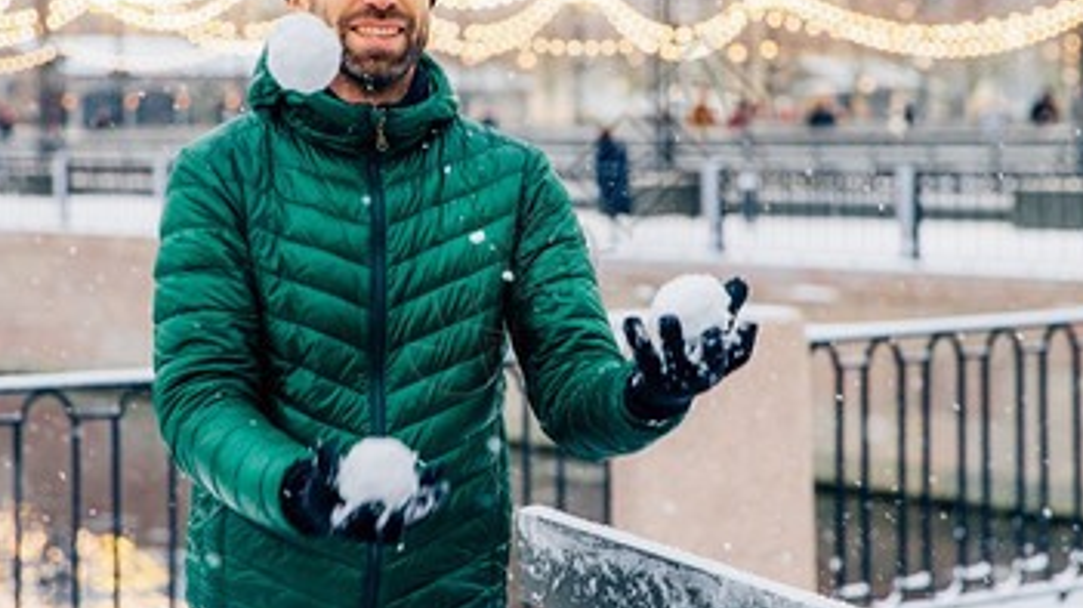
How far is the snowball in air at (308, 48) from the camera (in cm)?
246.3
